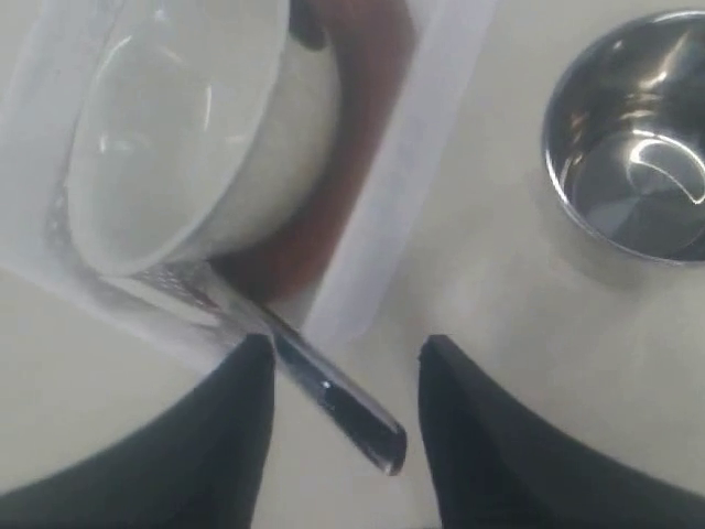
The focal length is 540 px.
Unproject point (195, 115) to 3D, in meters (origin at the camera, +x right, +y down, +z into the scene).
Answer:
(-0.065, -0.052, 0.228)

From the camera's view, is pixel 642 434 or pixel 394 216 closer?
pixel 642 434

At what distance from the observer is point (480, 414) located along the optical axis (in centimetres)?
8.3

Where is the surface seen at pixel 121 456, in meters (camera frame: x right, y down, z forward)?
(-0.028, 0.027, 0.068)

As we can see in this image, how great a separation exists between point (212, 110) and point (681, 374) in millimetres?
206

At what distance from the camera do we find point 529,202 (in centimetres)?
22.4

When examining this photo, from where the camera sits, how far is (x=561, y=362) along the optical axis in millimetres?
210

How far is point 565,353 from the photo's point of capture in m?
0.210

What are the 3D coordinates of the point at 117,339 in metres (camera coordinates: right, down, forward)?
(-0.123, 0.052, 0.287)

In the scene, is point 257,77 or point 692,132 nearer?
point 692,132

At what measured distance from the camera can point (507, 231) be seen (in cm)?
22.5

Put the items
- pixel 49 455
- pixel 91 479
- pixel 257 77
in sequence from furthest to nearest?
pixel 49 455
pixel 257 77
pixel 91 479

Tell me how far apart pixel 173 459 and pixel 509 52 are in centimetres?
22.0

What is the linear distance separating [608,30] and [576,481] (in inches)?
8.36

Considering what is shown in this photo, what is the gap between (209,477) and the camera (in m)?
0.068

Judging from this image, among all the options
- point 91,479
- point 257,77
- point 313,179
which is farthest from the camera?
point 257,77

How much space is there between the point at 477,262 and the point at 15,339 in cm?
26.3

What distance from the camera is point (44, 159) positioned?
1.086ft

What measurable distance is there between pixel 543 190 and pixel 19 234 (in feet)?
0.972

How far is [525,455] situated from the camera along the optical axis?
0.070 metres

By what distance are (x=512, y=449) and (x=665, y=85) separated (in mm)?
143

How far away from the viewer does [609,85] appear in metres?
0.162

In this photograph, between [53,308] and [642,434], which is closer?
[642,434]
